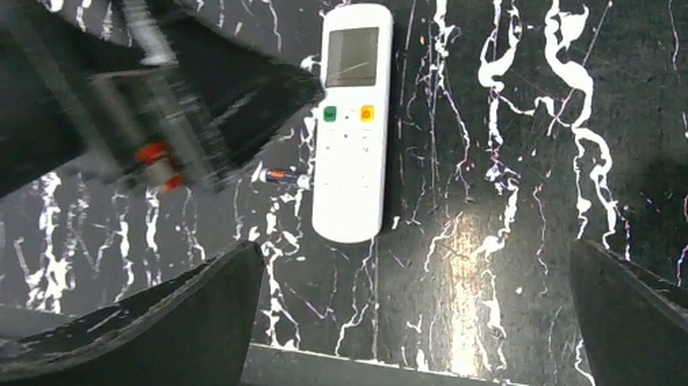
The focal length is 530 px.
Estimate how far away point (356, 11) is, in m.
0.325
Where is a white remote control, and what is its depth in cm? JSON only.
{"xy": [358, 30], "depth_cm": 32.4}
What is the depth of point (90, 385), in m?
0.072
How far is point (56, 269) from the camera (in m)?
0.480
